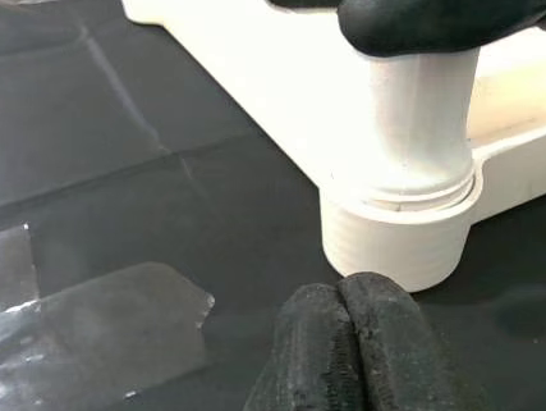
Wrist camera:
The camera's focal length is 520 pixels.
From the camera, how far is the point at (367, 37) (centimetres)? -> 11.3 centimetres
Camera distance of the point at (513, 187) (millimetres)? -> 193 millimetres
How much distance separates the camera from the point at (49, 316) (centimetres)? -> 18.2 centimetres
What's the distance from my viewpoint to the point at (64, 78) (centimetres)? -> 33.1 centimetres
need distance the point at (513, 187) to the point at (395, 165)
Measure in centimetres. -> 6.9 centimetres
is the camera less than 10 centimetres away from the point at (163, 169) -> no
